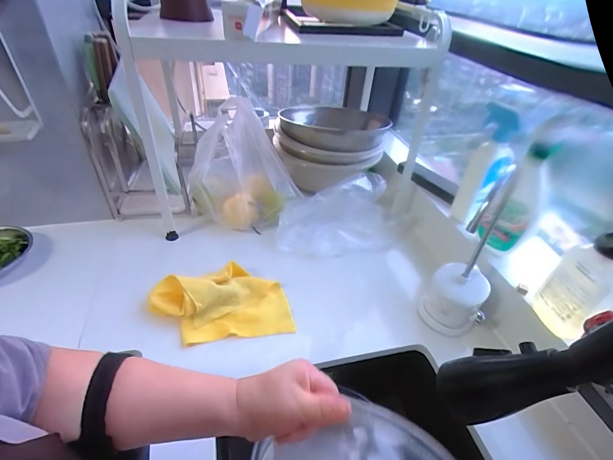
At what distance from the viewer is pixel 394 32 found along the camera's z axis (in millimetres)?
734

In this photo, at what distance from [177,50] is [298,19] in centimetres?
45.0

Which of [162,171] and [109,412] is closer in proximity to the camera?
[109,412]

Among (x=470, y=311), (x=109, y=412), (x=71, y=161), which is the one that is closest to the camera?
(x=109, y=412)

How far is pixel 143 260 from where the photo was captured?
790 mm

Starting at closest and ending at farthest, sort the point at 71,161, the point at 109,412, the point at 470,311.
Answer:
the point at 109,412 → the point at 470,311 → the point at 71,161

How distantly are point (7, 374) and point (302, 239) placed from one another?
0.593 metres

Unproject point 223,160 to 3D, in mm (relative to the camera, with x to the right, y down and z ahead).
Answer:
(-187, -157, 758)

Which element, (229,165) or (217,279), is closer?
(217,279)

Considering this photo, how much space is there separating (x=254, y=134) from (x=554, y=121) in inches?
23.84

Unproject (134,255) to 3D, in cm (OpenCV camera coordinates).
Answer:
(-40.6, 6.1, 79.3)

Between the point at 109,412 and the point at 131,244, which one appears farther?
the point at 131,244

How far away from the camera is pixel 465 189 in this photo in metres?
0.698

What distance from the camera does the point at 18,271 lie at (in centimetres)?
67.4

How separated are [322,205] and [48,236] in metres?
0.634

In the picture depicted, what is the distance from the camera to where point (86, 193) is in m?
0.761

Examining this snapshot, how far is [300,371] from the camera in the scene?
33.0 centimetres

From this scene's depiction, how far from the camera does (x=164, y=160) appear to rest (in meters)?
0.753

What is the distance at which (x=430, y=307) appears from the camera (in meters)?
0.637

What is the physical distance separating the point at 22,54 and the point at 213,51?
0.344 metres

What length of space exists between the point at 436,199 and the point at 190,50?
2.033 ft

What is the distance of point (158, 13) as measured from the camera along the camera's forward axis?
2.311 feet

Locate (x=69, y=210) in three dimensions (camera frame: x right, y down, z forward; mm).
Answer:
(-547, -45, 774)
